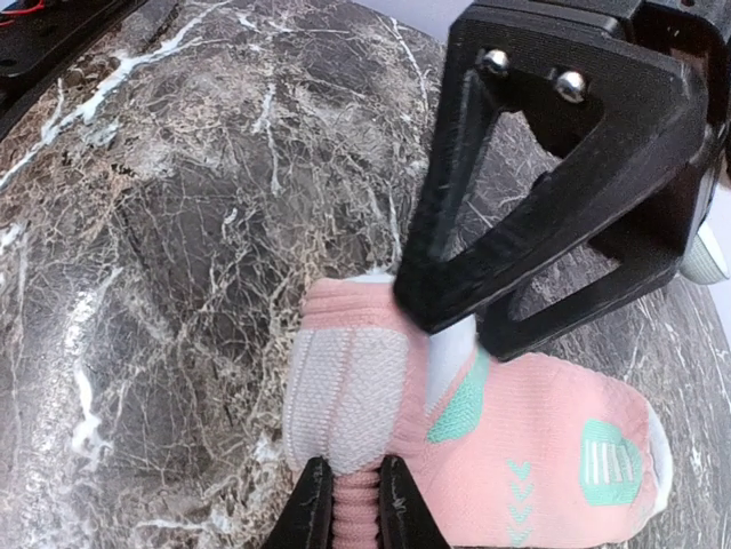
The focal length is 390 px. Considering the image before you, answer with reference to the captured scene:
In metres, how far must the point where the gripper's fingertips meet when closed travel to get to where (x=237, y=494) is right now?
0.04

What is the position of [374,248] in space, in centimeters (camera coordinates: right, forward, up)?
(0.8, 16.4, 1.1)

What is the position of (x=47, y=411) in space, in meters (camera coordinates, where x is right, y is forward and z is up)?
(-0.089, 0.084, -0.039)

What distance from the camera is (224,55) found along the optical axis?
0.635 feet

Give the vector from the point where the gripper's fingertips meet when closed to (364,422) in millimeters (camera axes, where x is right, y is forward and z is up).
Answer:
(2, -6, 17)

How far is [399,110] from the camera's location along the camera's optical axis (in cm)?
23.3

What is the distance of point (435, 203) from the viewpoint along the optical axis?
9.6cm

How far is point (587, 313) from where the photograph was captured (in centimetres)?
11.6

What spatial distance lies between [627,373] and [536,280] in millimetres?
94

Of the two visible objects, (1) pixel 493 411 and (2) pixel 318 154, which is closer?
(1) pixel 493 411

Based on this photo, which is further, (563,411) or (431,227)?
(563,411)

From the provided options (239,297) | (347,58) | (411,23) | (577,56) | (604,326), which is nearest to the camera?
(577,56)

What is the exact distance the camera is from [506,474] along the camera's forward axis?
131 millimetres

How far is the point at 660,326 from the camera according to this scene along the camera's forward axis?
256 millimetres

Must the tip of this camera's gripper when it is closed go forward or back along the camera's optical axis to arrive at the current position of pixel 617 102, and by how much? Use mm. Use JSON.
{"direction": "back", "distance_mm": 33}

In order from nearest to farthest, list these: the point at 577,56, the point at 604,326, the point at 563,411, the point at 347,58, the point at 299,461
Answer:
the point at 577,56 → the point at 299,461 → the point at 563,411 → the point at 604,326 → the point at 347,58

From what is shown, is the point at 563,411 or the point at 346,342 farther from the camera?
the point at 563,411

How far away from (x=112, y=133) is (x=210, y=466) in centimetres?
13.7

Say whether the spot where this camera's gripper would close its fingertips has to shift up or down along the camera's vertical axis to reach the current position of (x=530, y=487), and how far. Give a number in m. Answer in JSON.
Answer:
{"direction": "down", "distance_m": 0.034}

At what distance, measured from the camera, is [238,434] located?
10.7 cm

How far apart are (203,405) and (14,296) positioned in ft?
0.24

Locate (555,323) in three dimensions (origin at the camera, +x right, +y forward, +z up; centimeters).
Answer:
(6.9, 12.1, -1.6)

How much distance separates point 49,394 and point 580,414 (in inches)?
8.29

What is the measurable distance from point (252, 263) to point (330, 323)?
0.05 meters

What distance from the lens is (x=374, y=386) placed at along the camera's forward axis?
92 millimetres

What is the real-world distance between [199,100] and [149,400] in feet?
0.46

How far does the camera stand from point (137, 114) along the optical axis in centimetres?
14.8
